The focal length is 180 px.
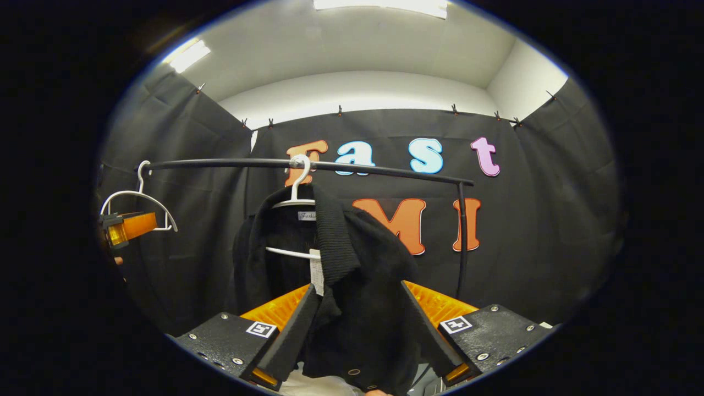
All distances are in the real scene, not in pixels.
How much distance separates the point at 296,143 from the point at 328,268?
3.929 ft

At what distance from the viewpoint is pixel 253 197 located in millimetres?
1049

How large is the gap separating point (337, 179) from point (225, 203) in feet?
2.560

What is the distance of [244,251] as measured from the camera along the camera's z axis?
13.17 inches

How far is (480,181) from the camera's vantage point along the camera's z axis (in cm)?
81.8

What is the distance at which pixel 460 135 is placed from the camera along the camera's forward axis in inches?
36.03

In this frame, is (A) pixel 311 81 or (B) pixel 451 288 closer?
(B) pixel 451 288

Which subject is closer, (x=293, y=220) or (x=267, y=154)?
(x=293, y=220)

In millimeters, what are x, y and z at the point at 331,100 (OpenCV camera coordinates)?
(-235, -1261, 1608)

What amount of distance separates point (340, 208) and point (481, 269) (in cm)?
95.6

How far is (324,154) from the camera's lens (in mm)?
1081

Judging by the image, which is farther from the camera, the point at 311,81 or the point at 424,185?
the point at 311,81

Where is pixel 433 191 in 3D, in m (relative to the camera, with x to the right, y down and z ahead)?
(0.421, -0.065, 0.858)

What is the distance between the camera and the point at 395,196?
2.934 ft

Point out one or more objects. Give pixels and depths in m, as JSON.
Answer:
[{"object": "rail", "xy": [345, 168], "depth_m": 0.352}, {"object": "black garment", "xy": [357, 275], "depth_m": 0.215}]

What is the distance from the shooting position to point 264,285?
0.267 meters

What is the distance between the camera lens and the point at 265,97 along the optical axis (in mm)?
1717

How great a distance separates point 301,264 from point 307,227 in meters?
0.080
